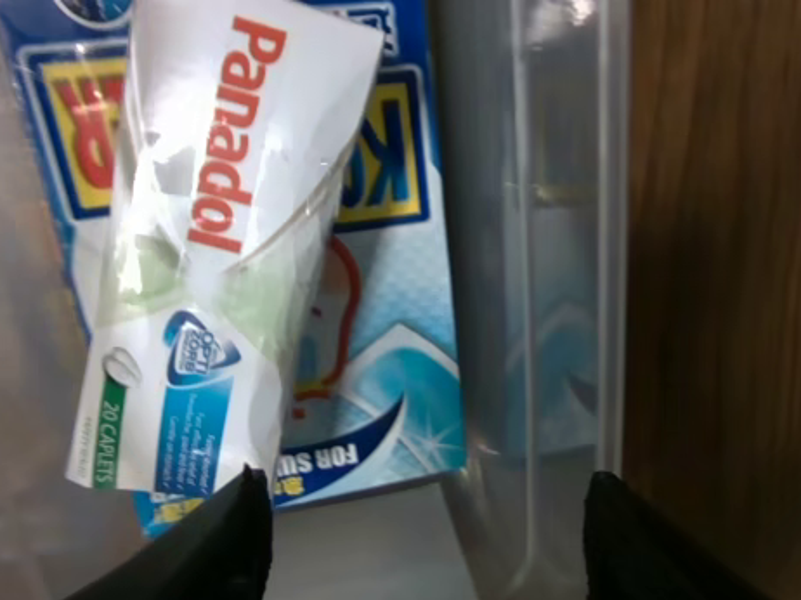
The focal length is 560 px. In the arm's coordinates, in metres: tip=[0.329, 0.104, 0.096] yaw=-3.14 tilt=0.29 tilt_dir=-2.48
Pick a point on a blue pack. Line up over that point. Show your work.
Blue pack: at (380, 332)
Going straight down, the gripper lands at: (367, 362)
Gap right in the picture: about 0.004 m
Gap up in the picture: about 0.009 m
Picture right, in the arm's axes = (cos(yaw), sin(yaw)) = (cos(-3.14), sin(-3.14)) = (-1.000, -0.002)
Picture up, in the arm's axes = (-sin(yaw), cos(yaw)) = (0.002, -1.000)
Move = gap right * picture right + gap up * picture up = 0.004 * (-1.000, -0.002) + 0.009 * (0.002, -1.000) = (-0.004, -0.009) m
Goal = tip + move = (0.329, 0.104) + (-0.004, -0.009) = (0.325, 0.095) m
Distance to move = sqrt((-0.004)^2 + (-0.009)^2) = 0.010 m
Lined up before moving (within 0.02 m)? 0.010 < 0.02, so yes
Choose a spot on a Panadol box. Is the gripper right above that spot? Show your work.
Panadol box: at (215, 260)
Going straight down, the gripper lands at: (367, 362)
Gap right in the picture: about -0.038 m
Gap up in the picture: about 0.035 m
Picture right, in the arm's axes = (cos(yaw), sin(yaw)) = (cos(-3.14), sin(-3.14)) = (-1.000, -0.002)
Picture up, in the arm's axes = (-sin(yaw), cos(yaw)) = (0.002, -1.000)
Move = gap right * picture right + gap up * picture up = -0.038 * (-1.000, -0.002) + 0.035 * (0.002, -1.000) = (0.038, -0.035) m
Goal = tip + move = (0.329, 0.104) + (0.038, -0.035) = (0.367, 0.069) m
Distance to move = sqrt(0.038^2 + (-0.035)^2) = 0.052 m
Lined up (within 0.02 m)? 0.052 >= 0.02, so no
